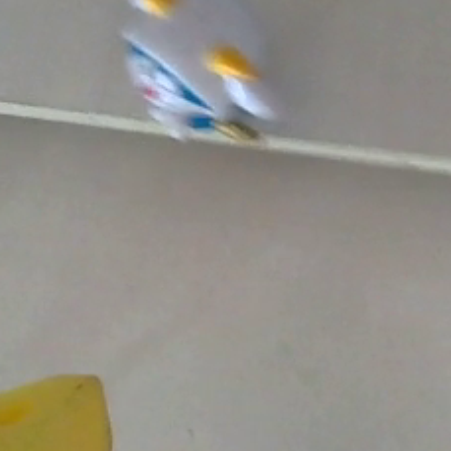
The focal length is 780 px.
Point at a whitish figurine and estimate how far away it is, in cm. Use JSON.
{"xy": [193, 40], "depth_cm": 15.8}
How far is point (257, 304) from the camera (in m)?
0.252
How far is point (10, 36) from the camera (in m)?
0.202
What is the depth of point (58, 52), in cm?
20.1
